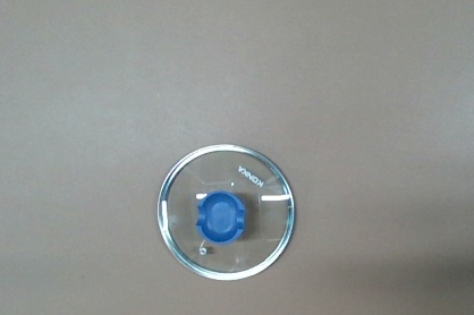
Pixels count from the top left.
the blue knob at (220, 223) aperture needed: 5.4 centimetres
